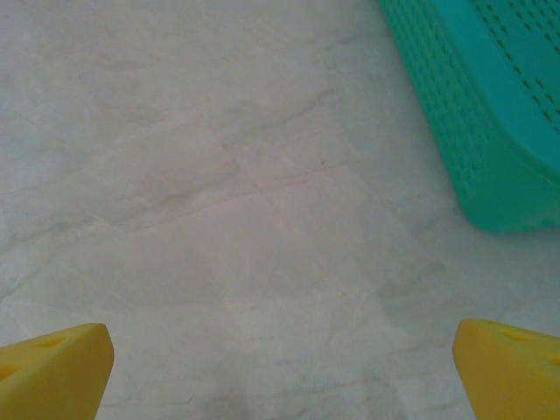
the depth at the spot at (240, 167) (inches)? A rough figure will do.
Roughly 9 inches from the viewpoint.
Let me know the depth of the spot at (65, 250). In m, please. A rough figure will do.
The spot at (65, 250) sits about 0.21 metres away.
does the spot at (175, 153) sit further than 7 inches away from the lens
yes
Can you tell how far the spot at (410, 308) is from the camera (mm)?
It's roughly 180 millimetres from the lens.
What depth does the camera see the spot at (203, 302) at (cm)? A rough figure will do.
Somewhere near 19 centimetres.
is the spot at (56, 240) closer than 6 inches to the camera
no
